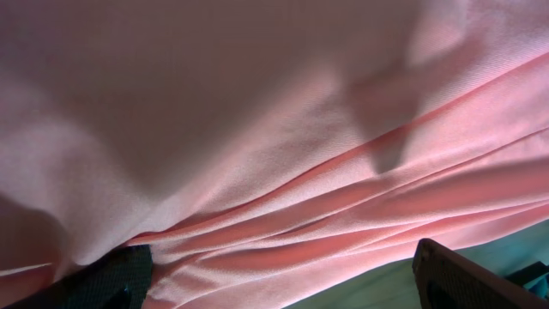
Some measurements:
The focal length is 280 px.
The sideways and vertical offset from the gripper's axis to the pink fabric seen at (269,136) is 1 mm to the left and 38 mm up.
The axial distance from the jaws to the pink fabric is 11 mm.
